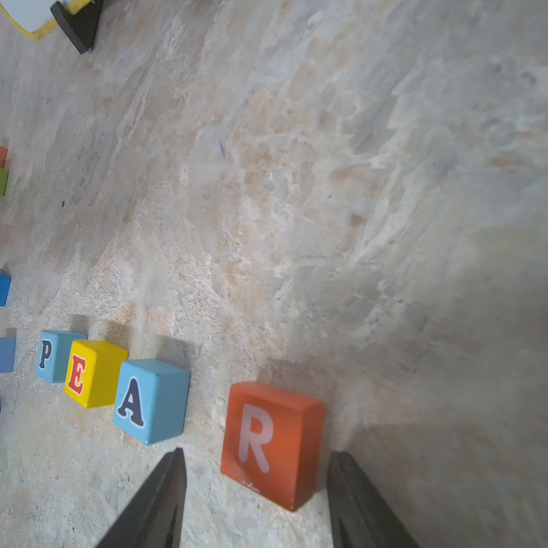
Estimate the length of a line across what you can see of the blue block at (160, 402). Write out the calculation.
Physical size ~ 3.3 cm
Opposite edges: (116, 397), (185, 406)
Apparent size = sqrt((185 - 116)**2 + (406 - 397)**2) = 70 px
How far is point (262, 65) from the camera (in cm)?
14.2
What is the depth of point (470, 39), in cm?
9.2
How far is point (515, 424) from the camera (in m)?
0.076
